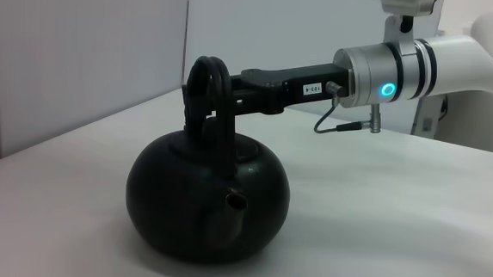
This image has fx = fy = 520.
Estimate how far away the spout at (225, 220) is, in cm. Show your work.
Physical size ~ 2.1 cm
Edge pixels: (217, 213), (241, 232)
Size in the image = sqrt((241 - 217)**2 + (232 - 213)**2) = 31 px
Distance from the camera = focal length * physical size / size in the image = 520 * 2.1 / 31 = 35.2 cm
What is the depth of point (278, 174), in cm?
41.3
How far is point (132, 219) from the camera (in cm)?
41.1
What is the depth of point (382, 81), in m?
0.471
